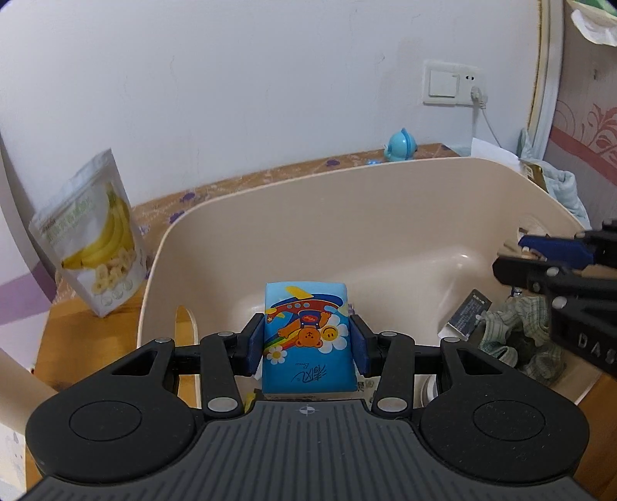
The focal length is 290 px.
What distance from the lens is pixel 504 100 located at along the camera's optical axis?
19.44 inches

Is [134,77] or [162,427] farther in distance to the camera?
[134,77]

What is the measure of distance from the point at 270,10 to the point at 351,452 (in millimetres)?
474

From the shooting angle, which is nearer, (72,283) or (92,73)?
(72,283)

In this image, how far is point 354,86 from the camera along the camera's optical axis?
0.420 m

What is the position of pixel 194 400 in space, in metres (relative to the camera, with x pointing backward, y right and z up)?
(-0.202, -0.093, -0.123)

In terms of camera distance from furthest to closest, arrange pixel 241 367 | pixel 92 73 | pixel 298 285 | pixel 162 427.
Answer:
1. pixel 92 73
2. pixel 298 285
3. pixel 241 367
4. pixel 162 427

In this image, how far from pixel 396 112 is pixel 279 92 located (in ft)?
0.722

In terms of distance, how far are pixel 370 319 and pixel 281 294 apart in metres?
0.126

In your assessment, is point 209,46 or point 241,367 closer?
point 241,367

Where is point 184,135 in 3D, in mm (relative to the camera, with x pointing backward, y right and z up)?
(-401, -194, 184)

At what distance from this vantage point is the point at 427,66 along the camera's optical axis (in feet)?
1.363

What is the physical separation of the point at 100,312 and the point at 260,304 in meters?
0.197

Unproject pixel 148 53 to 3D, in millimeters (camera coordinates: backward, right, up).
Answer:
(-295, -230, 288)

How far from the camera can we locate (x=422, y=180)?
0.751 feet

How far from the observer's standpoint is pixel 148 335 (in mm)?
123

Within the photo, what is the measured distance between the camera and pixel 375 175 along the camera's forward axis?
0.715ft

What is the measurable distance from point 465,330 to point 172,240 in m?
0.231

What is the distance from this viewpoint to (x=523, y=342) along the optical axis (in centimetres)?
16.0

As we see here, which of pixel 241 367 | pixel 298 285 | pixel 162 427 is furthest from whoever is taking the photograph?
pixel 298 285

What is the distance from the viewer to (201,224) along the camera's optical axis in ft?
0.649

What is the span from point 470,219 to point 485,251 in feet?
0.134

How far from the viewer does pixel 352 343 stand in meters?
0.130
